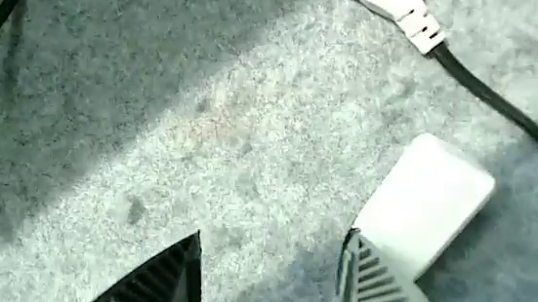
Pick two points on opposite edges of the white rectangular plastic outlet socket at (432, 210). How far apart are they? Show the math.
Physical size ~ 2.7 cm
Edge pixels: (390, 173), (458, 232)
Size in pixels = sqrt((458 - 390)**2 + (232 - 173)**2) = 90 px
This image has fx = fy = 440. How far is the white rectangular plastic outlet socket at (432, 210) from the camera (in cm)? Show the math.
Depth = focal length * physical size / size in pixels = 440 * 2.7 / 90 = 13.2 cm
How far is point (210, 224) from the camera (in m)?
0.176
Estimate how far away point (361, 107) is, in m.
0.160
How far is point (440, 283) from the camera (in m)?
0.156
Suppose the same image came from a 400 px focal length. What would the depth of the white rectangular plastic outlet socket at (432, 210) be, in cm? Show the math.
Depth = focal length * physical size / size in pixels = 400 * 2.7 / 90 = 12.0 cm
